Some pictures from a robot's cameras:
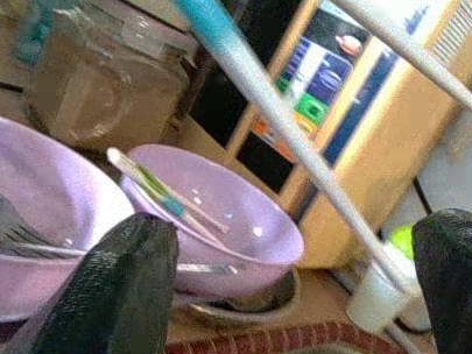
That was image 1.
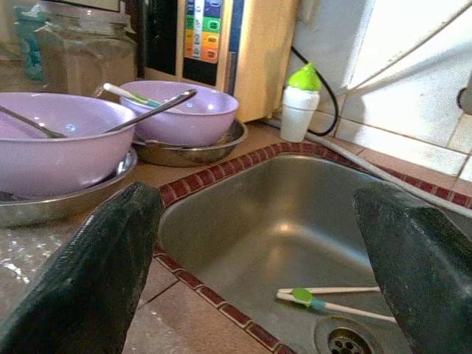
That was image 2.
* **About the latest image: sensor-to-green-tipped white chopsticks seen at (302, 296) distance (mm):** 376
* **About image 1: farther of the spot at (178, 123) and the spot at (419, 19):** spot at (178, 123)
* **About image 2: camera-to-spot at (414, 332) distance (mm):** 71
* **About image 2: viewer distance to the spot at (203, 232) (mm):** 339
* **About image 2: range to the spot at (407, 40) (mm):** 412
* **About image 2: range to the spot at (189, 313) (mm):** 165
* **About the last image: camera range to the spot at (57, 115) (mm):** 292
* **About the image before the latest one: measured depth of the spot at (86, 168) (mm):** 288
